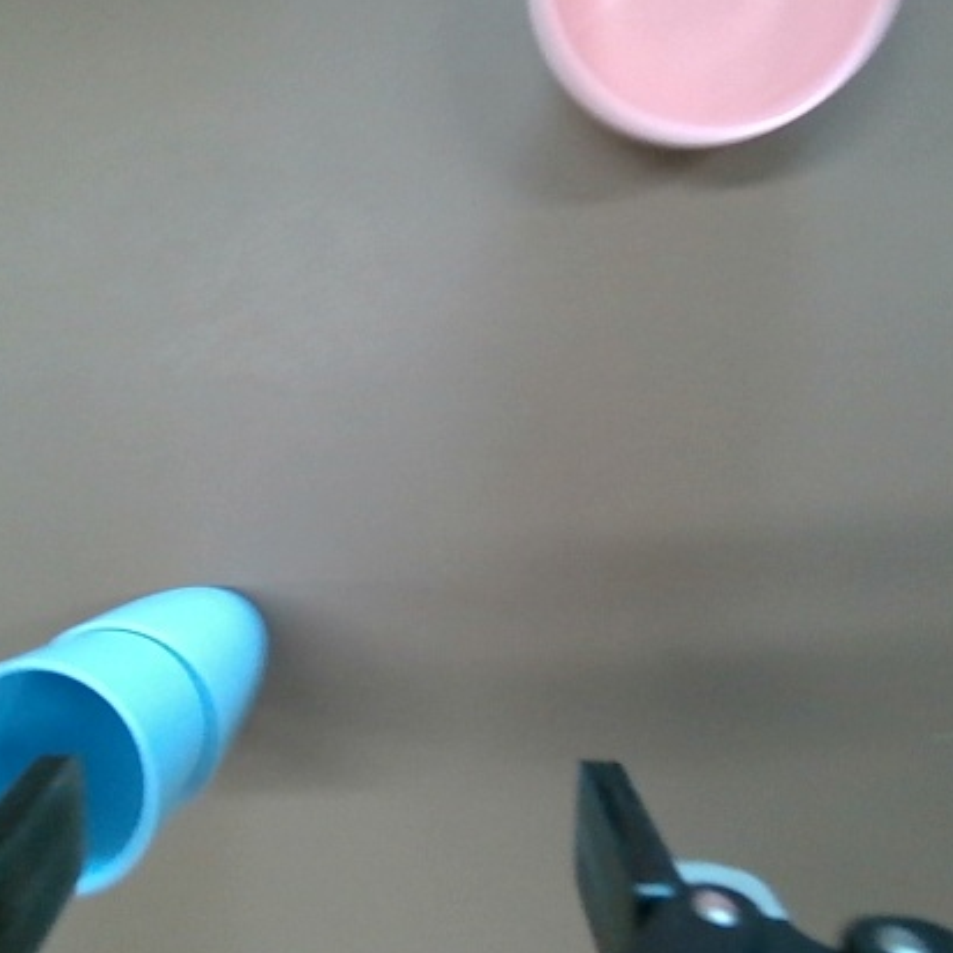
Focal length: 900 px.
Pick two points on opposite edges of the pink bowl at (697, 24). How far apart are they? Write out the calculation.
Physical span ~ 13.2 cm
Edges: (533, 25), (889, 25)
Apparent span = 889 - 533 = 356 px
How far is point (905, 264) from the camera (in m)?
0.389
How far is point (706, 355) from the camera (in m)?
0.403
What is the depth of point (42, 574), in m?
0.451
